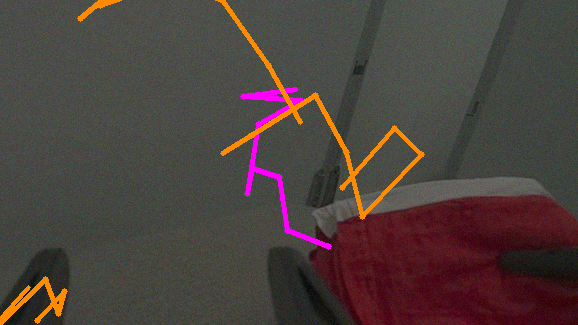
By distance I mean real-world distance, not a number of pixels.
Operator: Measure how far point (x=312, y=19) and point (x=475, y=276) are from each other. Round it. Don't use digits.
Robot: eighty-seven centimetres
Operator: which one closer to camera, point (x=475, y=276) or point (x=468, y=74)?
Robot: point (x=475, y=276)
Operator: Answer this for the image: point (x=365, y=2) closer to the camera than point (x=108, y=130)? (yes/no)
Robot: no
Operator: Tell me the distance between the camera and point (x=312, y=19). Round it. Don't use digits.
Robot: one hundred ten centimetres
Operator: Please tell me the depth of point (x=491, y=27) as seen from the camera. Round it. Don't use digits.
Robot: one hundred thirty-two centimetres
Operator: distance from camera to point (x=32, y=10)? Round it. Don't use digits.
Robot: sixty-three centimetres
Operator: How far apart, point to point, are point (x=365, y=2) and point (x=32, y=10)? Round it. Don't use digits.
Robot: eighty centimetres
